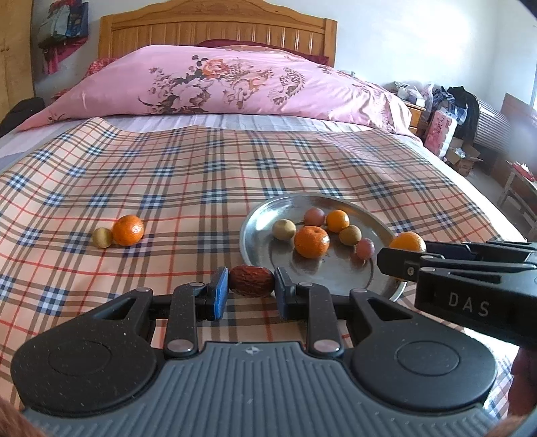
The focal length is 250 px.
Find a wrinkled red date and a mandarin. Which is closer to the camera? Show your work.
Wrinkled red date: pixel (252, 280), depth ~ 13.9 cm
Mandarin: pixel (127, 229), depth ~ 28.6 cm
Compare the depths: 13.9 < 28.6
Closer to the camera: wrinkled red date
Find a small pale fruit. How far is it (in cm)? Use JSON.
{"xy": [102, 238], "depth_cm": 27.9}
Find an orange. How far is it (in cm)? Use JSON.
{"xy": [407, 241], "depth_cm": 15.3}
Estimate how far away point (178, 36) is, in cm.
153.8
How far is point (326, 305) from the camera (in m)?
0.082
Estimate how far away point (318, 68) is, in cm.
114.0
